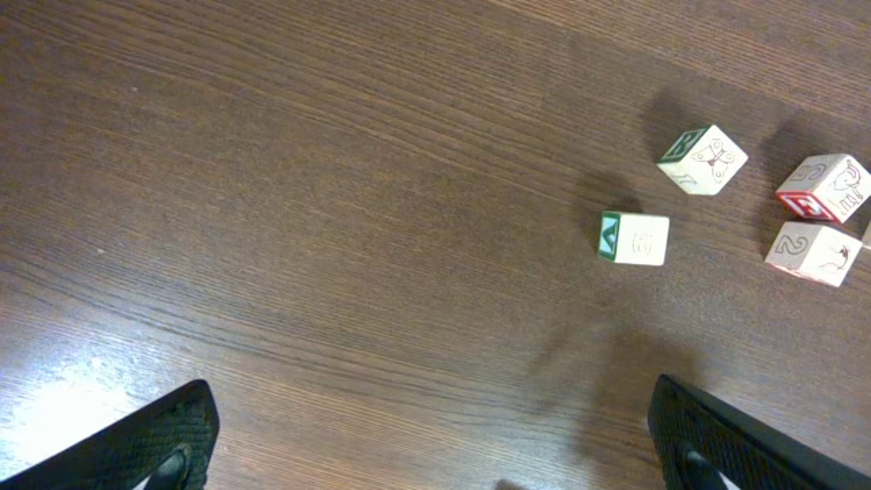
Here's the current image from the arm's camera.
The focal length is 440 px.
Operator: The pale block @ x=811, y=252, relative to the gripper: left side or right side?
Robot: Should be right.
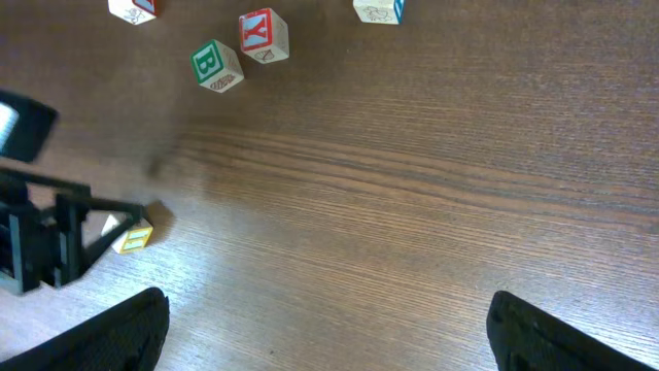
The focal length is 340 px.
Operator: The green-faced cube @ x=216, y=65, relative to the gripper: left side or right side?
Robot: Should be left.
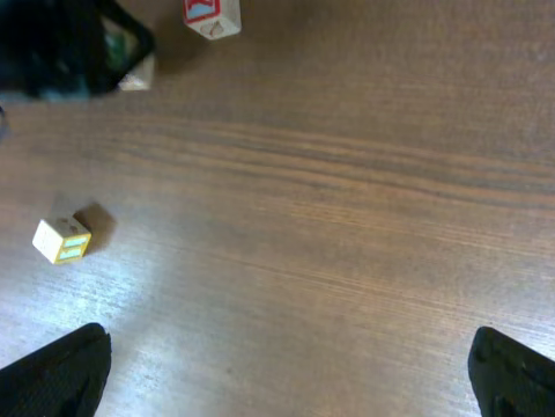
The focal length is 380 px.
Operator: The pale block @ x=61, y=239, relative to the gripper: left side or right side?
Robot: Should be left.
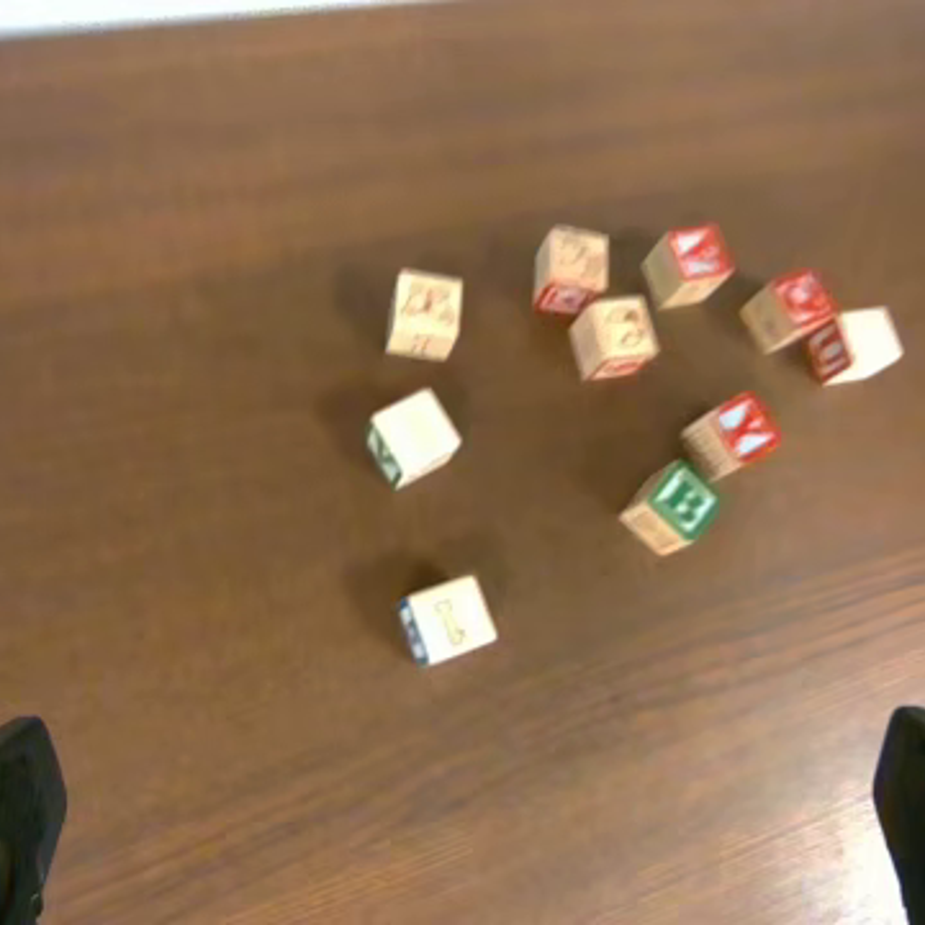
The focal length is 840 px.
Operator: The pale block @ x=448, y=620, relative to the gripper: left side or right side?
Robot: Should be left.
